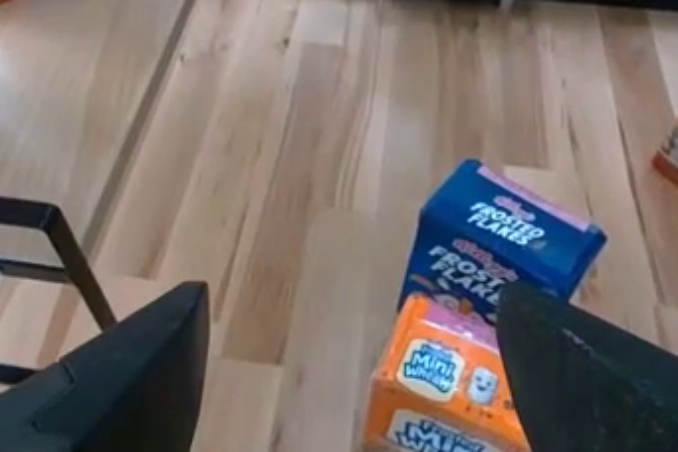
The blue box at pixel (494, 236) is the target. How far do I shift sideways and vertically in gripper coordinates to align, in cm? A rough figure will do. right: 7 cm; down: 6 cm
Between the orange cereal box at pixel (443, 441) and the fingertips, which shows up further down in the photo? the orange cereal box at pixel (443, 441)
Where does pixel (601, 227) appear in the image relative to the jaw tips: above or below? above
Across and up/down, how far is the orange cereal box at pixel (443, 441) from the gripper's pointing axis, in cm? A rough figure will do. right: 5 cm; down: 13 cm
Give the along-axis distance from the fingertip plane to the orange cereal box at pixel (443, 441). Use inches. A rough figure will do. 5 in
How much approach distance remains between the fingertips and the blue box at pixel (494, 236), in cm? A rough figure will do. 17 cm
